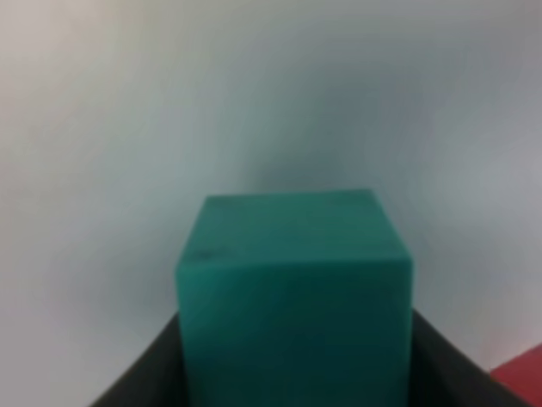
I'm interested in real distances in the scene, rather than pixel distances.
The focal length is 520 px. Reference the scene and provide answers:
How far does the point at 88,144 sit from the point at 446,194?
0.451 feet

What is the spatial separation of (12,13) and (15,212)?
0.064 meters

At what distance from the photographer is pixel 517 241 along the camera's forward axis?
224mm

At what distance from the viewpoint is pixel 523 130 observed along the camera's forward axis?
210 mm

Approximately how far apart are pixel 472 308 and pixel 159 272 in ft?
0.446

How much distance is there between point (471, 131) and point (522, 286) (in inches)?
3.04

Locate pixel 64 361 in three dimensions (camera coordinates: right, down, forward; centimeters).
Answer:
(-3.8, 2.9, 9.6)

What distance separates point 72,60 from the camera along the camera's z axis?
0.167 meters

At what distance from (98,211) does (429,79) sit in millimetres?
130

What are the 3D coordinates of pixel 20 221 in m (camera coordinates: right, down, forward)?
(-0.085, 0.006, 0.177)

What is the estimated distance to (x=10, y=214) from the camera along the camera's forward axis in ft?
0.577

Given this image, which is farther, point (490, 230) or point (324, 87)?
point (490, 230)

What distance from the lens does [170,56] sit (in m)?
0.173

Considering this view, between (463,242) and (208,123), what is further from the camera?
(463,242)

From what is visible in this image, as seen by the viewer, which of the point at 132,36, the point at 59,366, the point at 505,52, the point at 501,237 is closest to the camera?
the point at 59,366

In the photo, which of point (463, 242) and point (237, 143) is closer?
point (237, 143)

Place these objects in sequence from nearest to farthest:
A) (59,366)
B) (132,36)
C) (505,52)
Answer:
(59,366), (132,36), (505,52)

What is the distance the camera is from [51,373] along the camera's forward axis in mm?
91

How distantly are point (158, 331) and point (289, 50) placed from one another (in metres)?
0.116

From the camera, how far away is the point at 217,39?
0.575ft

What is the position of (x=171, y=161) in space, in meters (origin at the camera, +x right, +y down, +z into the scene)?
(-0.035, -0.015, 0.183)

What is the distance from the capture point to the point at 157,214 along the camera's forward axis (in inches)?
7.35

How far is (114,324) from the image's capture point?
0.195 meters
